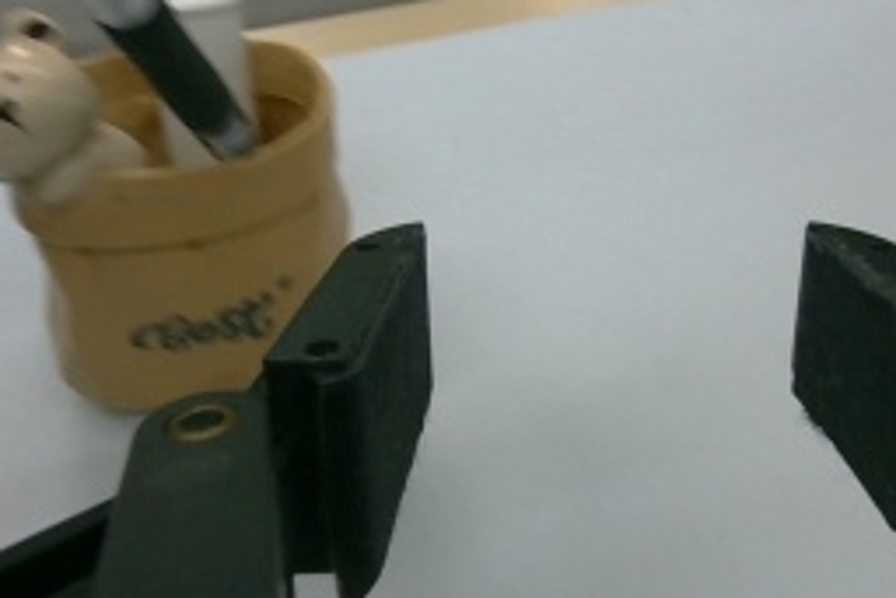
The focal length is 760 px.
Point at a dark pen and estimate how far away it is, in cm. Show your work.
Pixel: (152, 33)
Opposite edges: (126, 54), (174, 13)
Span in pixels = √((174 - 126)² + (54 - 13)²) = 63 px
Actual span ≈ 1.2 cm
Depth = focal length × actual span / span in pixels = 760 × 1.2 / 63 = 14.5 cm
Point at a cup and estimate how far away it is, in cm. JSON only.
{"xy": [187, 264], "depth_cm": 17.6}
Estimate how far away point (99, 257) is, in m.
0.170
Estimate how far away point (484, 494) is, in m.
0.194
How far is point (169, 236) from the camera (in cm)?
17.1
